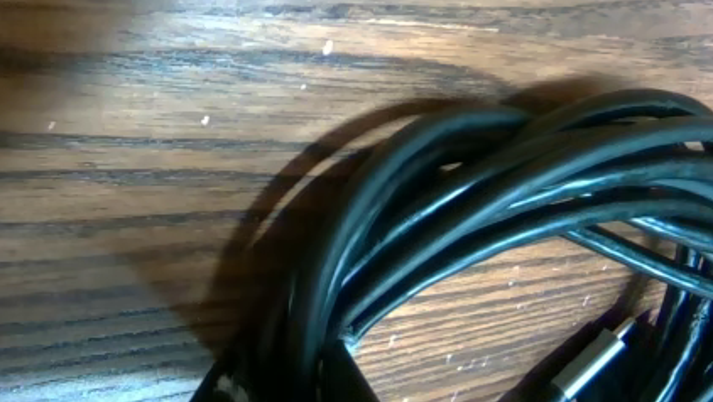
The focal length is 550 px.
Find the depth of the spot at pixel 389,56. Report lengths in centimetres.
8.1 cm
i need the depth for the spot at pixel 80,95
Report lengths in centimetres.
6.2 cm
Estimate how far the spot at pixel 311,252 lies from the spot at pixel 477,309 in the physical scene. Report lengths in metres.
0.053 m
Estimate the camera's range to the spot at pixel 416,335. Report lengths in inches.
4.7 in
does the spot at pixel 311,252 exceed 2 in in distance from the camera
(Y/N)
Y
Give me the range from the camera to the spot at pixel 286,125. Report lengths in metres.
0.078 m
